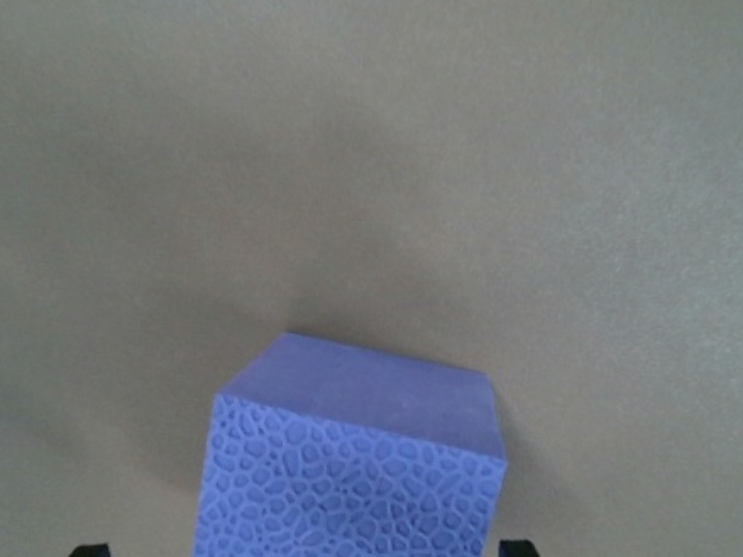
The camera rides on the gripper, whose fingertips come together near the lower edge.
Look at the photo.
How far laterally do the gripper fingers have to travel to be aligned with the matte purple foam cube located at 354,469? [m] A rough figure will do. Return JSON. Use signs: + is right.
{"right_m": 0.01}
